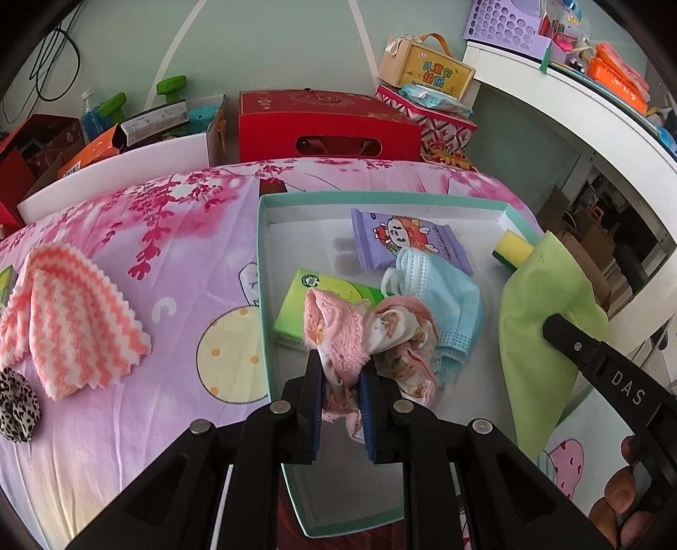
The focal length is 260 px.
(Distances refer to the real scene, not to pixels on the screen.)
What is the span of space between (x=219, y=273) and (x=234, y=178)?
141 millimetres

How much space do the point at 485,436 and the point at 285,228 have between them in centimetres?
20.8

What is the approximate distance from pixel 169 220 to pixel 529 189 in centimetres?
151.3

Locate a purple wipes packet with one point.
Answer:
[406, 241]

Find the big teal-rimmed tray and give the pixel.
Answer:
(271, 322)

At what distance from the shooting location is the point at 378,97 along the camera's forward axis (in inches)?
20.50

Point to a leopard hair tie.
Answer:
(17,402)

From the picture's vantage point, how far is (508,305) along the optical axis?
15.0 cm

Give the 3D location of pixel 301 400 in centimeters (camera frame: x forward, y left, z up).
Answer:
(8.2, 1.2, -3.7)

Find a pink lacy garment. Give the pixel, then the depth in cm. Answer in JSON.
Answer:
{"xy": [347, 334], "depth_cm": 10.7}

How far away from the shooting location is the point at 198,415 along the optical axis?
121 mm

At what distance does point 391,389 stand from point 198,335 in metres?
0.127

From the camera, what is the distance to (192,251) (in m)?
0.192

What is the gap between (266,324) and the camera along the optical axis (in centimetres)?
13.5

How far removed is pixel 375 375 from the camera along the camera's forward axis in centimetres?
9.7

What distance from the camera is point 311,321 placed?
114 mm

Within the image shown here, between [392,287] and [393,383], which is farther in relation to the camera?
[392,287]

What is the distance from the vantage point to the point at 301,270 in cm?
16.4

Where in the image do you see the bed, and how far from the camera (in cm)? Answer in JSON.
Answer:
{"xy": [127, 262], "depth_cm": 17.3}

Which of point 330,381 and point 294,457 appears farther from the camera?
point 330,381

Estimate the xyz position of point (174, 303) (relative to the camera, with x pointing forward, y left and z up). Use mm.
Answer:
(162, 117, -9)

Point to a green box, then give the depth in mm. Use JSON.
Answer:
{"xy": [292, 313], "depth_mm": 145}

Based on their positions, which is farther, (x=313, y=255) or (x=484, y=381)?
(x=313, y=255)
